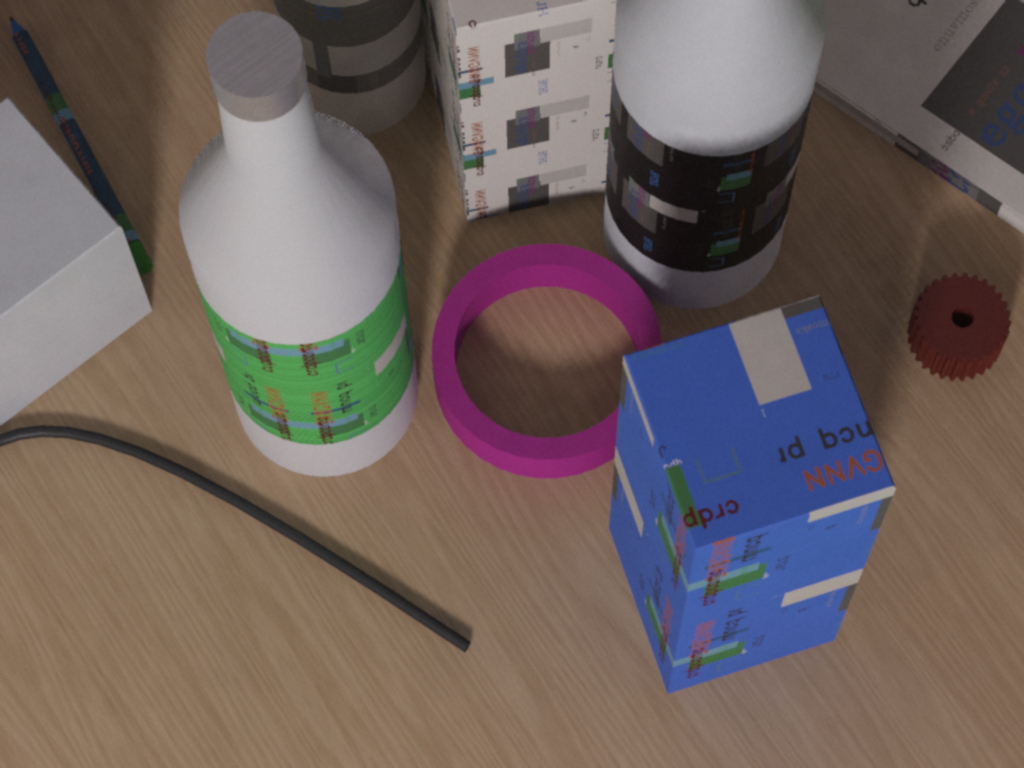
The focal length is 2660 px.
The additional distance from the camera to the pen at pixel (78, 143), beyond the box at pixel (744, 491), is 25.7cm.
The camera is separated from the spot at pixel (425, 38) by 113.9cm.
Checking the bottle at pixel (298, 261) against the gear at pixel (958, 327), the one with less depth is the bottle.
From the gear at pixel (958, 327) to the pen at pixel (78, 143) it is 38.0cm.
In this image, the depth of the spot at pixel (1006, 625) is roughly 106.9cm.
Measured point to point, the box at pixel (744, 491) and the bottle at pixel (298, 261) are 17.0cm apart.
In the real scene, the spot at pixel (425, 38) and the spot at pixel (666, 652) are separated by 29.2cm, point to point.
The distance between the lens and the spot at pixel (350, 571) is 107.5cm.
